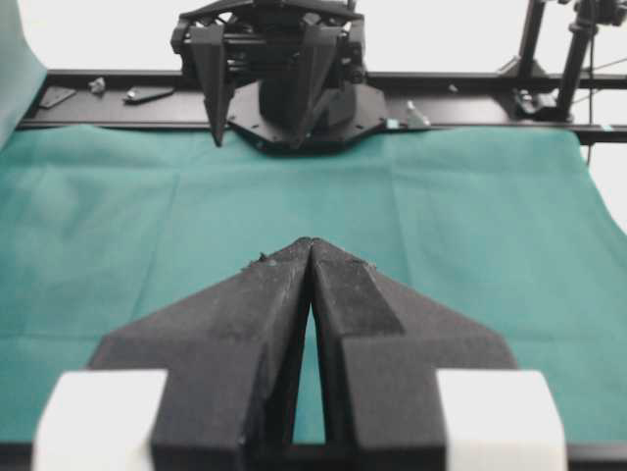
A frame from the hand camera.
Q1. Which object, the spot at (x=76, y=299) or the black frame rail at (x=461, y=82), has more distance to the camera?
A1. Looks like the black frame rail at (x=461, y=82).

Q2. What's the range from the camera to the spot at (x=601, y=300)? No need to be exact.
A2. The spot at (x=601, y=300) sits about 0.52 m away.

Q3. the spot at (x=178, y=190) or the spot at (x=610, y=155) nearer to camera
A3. The spot at (x=178, y=190), by the look of it.

